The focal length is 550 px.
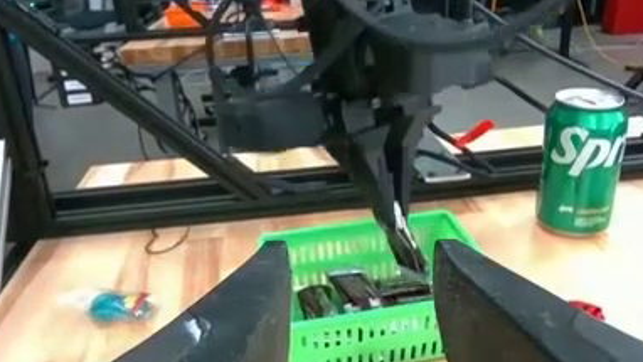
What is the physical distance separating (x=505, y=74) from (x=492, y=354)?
4023 millimetres

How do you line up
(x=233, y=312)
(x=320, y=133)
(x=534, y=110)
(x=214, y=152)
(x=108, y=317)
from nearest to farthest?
(x=233, y=312)
(x=320, y=133)
(x=108, y=317)
(x=214, y=152)
(x=534, y=110)

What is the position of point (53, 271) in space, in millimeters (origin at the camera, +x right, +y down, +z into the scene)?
(-239, 81, 488)

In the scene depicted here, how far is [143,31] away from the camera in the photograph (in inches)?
60.21

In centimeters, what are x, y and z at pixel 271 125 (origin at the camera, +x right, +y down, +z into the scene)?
(-2.7, -3.0, 29.8)

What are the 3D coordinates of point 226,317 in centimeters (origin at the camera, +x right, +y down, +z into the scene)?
(-1.2, 1.8, 7.2)

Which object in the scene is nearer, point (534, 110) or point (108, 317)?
point (108, 317)

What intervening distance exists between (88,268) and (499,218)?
0.385m

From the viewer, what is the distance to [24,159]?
0.508 meters

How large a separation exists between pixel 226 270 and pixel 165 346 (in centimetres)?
42.0

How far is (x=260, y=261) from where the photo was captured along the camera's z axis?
0.304ft

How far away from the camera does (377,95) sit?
329 mm

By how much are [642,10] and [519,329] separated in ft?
17.454

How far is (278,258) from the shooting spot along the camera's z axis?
94 millimetres

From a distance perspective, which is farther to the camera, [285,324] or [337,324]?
[337,324]

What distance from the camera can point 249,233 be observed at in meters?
0.532

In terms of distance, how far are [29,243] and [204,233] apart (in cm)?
17.1

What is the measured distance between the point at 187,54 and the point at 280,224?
1077 millimetres

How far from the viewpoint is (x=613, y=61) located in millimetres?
3865

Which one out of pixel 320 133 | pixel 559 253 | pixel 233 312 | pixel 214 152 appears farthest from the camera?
pixel 214 152

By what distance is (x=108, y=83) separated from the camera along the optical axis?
1.604ft

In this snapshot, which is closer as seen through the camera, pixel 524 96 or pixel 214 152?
pixel 214 152

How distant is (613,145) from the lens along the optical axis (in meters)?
0.446
